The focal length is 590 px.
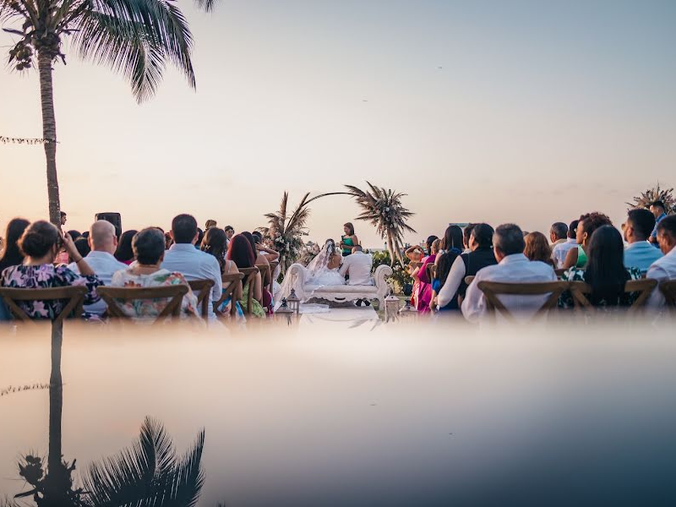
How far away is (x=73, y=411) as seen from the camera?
0.92 meters

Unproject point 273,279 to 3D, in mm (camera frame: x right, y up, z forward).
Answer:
(-1075, -430, 9891)

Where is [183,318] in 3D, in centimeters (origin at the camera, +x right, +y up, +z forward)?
(-89, -38, 345)

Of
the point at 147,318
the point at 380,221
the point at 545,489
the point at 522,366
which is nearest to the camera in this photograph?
the point at 545,489

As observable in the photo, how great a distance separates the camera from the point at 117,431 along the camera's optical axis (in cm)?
86

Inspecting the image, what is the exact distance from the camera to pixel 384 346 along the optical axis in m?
1.19

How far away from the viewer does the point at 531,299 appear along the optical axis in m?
3.34

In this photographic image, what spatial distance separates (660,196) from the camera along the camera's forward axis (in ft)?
179

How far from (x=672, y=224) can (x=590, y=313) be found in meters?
1.03

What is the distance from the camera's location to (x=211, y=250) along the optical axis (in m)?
5.75

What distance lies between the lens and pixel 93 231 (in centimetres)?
458

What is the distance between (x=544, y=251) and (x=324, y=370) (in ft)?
13.4

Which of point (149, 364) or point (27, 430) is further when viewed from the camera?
point (149, 364)

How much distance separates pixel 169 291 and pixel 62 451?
8.18ft

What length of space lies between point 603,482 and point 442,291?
4116 millimetres

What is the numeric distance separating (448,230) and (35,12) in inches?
383

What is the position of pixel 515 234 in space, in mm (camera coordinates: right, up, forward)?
(1165, 125, 3902)

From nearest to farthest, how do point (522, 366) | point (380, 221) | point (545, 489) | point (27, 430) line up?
1. point (545, 489)
2. point (27, 430)
3. point (522, 366)
4. point (380, 221)

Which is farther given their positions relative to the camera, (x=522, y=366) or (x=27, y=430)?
(x=522, y=366)

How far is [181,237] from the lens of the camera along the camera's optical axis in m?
4.90

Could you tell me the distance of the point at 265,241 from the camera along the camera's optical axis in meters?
14.3

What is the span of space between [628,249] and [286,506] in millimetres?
4669

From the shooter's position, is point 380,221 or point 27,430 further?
point 380,221
